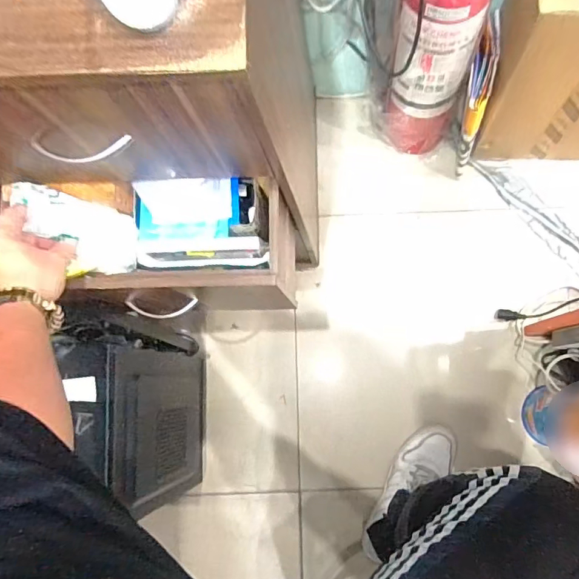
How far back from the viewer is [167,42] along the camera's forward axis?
39.9cm

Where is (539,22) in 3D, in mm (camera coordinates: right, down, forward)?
(360, -370, 630)

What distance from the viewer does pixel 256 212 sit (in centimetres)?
64.5

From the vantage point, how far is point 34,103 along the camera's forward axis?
18.82 inches

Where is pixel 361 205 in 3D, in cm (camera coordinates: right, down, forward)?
(17.7, -18.3, 103.5)

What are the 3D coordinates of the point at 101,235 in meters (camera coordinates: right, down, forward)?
(-0.243, -0.062, 0.653)

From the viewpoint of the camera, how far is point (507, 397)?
0.88 m

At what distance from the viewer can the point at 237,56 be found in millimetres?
390

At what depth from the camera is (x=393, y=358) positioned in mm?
926

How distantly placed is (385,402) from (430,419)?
110 mm

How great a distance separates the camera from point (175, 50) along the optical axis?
398 mm

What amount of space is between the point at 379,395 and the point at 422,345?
148 millimetres

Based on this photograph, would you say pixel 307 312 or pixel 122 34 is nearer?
pixel 122 34

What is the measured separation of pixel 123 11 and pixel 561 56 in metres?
0.64

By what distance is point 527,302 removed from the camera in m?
0.90

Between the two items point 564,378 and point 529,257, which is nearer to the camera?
point 564,378

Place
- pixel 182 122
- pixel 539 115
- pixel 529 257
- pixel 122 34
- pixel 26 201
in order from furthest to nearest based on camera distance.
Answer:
pixel 529 257
pixel 539 115
pixel 26 201
pixel 182 122
pixel 122 34

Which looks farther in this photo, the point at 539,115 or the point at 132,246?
the point at 539,115

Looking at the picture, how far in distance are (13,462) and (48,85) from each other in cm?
31.6

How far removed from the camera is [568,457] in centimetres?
65.2

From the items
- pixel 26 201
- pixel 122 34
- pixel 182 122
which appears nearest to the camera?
pixel 122 34

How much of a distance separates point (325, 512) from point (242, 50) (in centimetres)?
84.2

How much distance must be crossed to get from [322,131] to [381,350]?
20.60 inches
